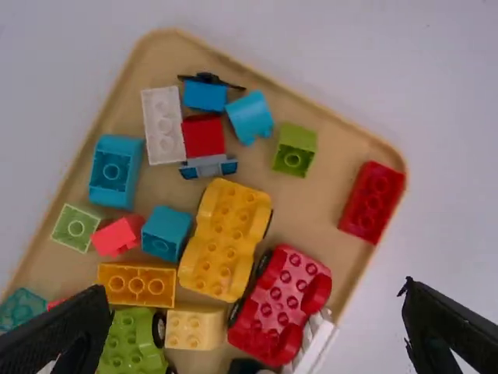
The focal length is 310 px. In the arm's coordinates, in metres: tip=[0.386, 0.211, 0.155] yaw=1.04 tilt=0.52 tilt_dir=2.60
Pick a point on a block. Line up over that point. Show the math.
Block: pixel (166, 229)
Going straight down, the gripper lands at: (255, 244)
Offset right in the image ≈ -0.071 m
Offset up in the image ≈ 0.013 m
Image right, in the arm's axes = (cos(yaw), sin(yaw)) = (cos(1.04), sin(1.04)) = (0.506, 0.862)
Image up, in the arm's axes = (-sin(yaw), cos(yaw)) = (-0.862, 0.506)
Move = offset right × image right + offset up × image up = -0.071 × (0.506, 0.862) + 0.013 × (-0.862, 0.506) = (-0.047, -0.055) m
Goal = tip + move = (0.386, 0.211) + (-0.047, -0.055) = (0.339, 0.156) m
Length of the move = √((-0.047)² + (-0.055)²) = 0.072 m
Lined up to begin with (within 0.02 m)? 0.072 ≥ 0.02, so no
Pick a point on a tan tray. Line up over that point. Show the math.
Tan tray: pixel (308, 204)
Going straight down, the gripper lands at: (255, 244)
Offset right in the image ≈ 0.048 m
Offset up in the image ≈ 0.033 m
Image right, in the arm's axes = (cos(yaw), sin(yaw)) = (cos(1.04), sin(1.04)) = (0.506, 0.862)
Image up, in the arm's axes = (-sin(yaw), cos(yaw)) = (-0.862, 0.506)
Move = offset right × image right + offset up × image up = 0.048 × (0.506, 0.862) + 0.033 × (-0.862, 0.506) = (-0.004, 0.058) m
Goal = tip + move = (0.386, 0.211) + (-0.004, 0.058) = (0.382, 0.269) m
Length of the move = √((-0.004)² + 0.058²) = 0.058 m
Lined up to begin with (within 0.02 m)? 0.058 ≥ 0.02, so no
